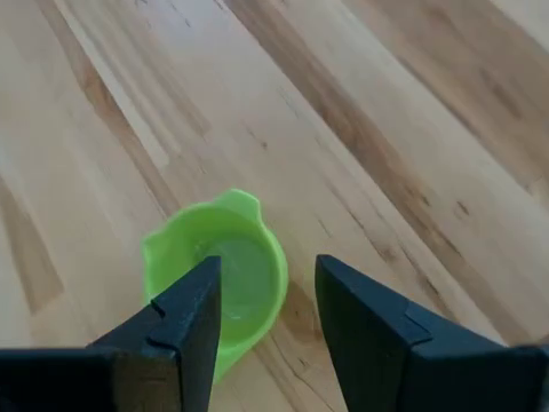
The lateral correction needed for the green cup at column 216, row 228 is to the left.
In the pointing direction, the distance still to close between the jaws and the green cup is 0.070 m.
